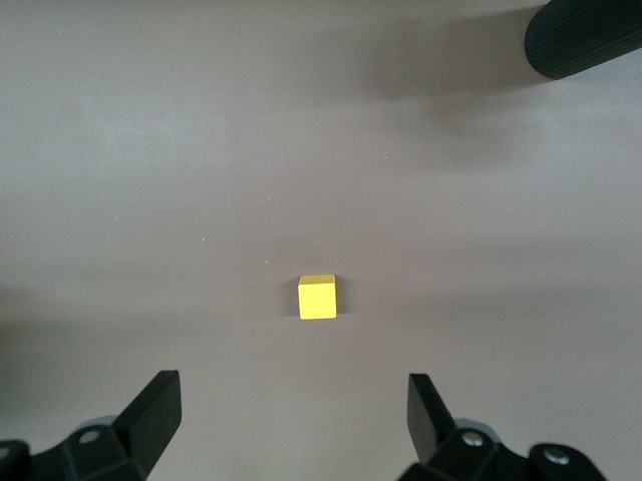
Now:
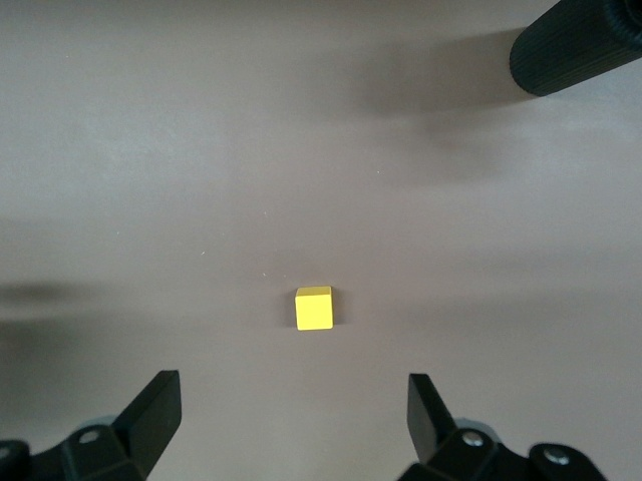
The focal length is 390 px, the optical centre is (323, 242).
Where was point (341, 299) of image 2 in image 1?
[345, 287]
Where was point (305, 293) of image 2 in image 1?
[308, 281]
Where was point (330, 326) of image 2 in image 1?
[333, 315]
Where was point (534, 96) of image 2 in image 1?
[549, 79]
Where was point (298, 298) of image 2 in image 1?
[301, 286]
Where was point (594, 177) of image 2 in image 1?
[608, 165]
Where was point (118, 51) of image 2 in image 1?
[115, 27]
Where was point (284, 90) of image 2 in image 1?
[288, 70]
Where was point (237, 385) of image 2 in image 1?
[237, 374]
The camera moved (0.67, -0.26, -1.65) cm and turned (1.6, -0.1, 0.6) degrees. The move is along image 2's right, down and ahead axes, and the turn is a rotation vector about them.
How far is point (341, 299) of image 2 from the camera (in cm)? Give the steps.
Same point in image 1: (345, 287)
Lens distortion: small
Without the rotation = (345, 287) rotated by (-1.6, 0.1, -0.6) degrees = (346, 298)
Parallax in x = 346 - 341 = 5 px, too small to triangulate
Depth by eye: about 58.0 cm
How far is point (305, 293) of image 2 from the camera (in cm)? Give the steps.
Same point in image 1: (308, 281)
Lens distortion: small
Without the rotation = (308, 281) rotated by (-1.6, 0.1, -0.6) degrees = (309, 292)
Parallax in x = 309 - 305 = 4 px, too small to triangulate
Depth by eye: about 54.9 cm
